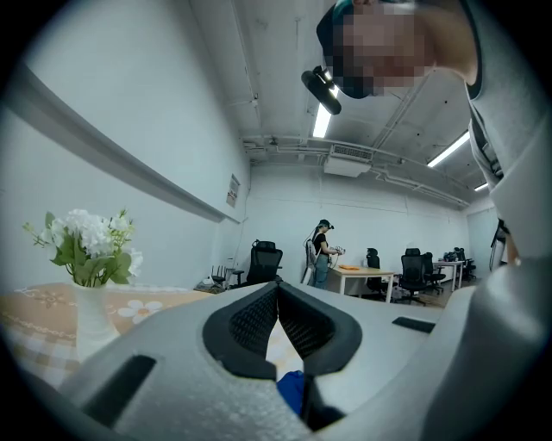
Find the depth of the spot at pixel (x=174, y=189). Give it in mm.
1101 mm
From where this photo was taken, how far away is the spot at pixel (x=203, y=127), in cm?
115.5 cm
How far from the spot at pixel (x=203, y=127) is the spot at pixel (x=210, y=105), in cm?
32.8 cm
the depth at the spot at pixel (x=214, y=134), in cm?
137.6 cm
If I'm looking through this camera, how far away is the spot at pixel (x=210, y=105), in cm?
114.0 cm
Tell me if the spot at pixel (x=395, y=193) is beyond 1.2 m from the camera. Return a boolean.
true
